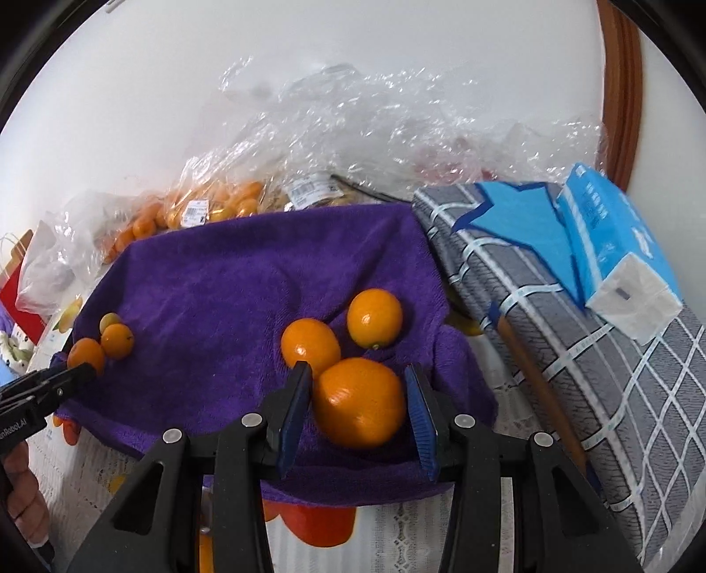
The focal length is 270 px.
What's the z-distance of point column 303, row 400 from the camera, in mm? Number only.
97
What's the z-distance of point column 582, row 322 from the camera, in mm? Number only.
120
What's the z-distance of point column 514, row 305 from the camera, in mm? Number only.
126
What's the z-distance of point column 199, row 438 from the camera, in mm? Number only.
69
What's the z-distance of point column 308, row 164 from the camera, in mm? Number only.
278
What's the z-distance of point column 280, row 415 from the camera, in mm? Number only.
80
